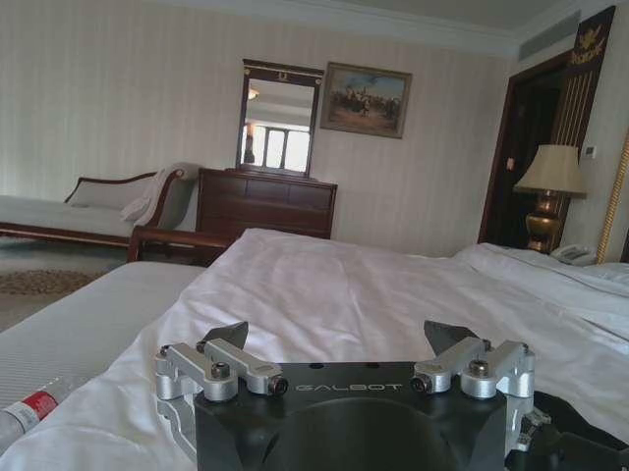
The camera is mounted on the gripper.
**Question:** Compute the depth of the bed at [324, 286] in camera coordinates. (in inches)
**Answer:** 41.2 inches

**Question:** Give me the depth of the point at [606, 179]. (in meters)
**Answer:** 2.414 meters

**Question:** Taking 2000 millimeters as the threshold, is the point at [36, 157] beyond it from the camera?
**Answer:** yes

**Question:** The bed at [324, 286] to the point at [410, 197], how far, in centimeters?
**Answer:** 299.5 centimeters

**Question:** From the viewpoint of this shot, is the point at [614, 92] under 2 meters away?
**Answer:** no

